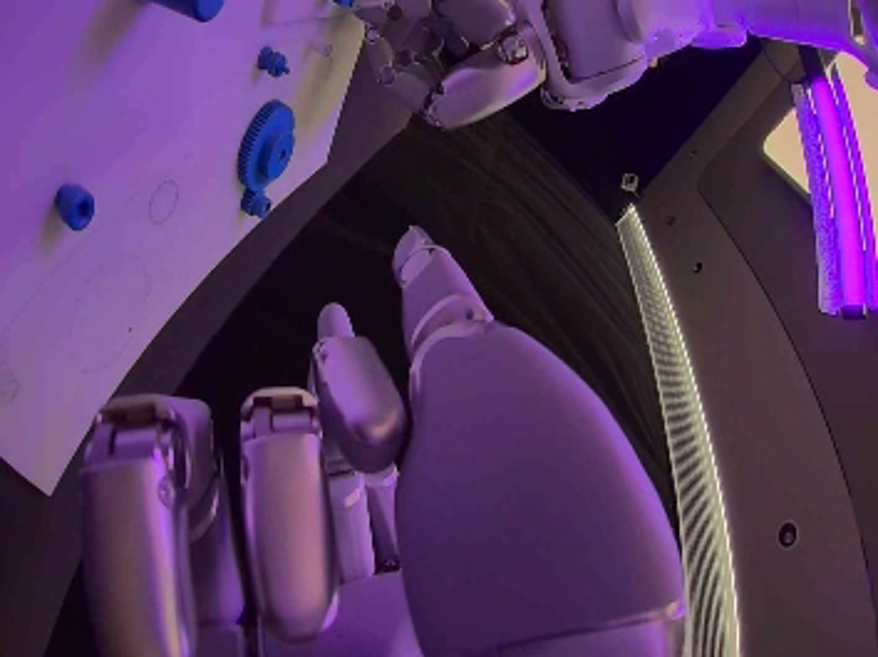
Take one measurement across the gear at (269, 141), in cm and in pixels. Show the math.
True size ~ 6.1 cm
Endpoints: (246, 189), (287, 107)
Size in pixels = sqrt((287 - 246)**2 + (189 - 107)**2) = 92 px
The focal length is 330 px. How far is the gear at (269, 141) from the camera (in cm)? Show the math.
Depth = focal length * true size / size in pixels = 330 * 6.1 / 92 = 21.9 cm
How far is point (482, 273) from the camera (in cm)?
109.4
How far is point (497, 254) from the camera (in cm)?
120.2
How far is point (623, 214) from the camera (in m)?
2.464
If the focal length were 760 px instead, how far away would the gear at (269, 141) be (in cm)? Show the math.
Depth = focal length * true size / size in pixels = 760 * 6.1 / 92 = 50.4 cm
